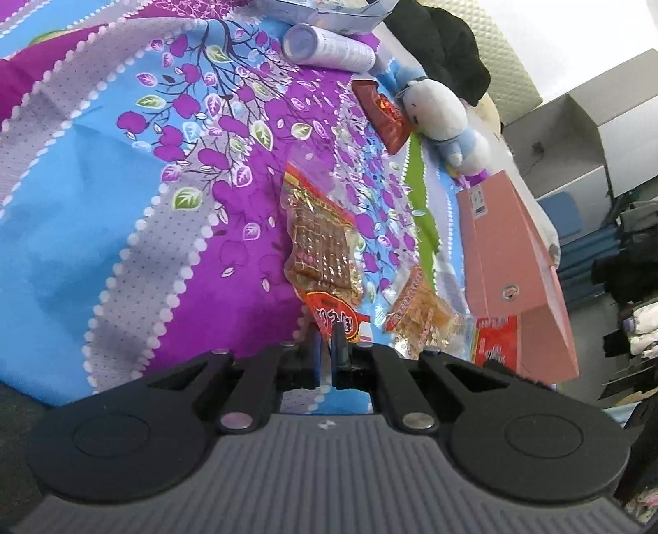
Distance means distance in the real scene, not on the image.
Any idea how far point column 73, row 332 is from point column 553, row 242? Answer in a sentence.
The real-world distance between point column 73, row 332 and point column 553, row 242 is approximately 58.6in.
Is the separation between point column 139, row 191 and the camera under 13in? True or false?
true
In terms of distance from the camera, does point column 180, row 293 exceed point column 254, row 82? True or false?
false
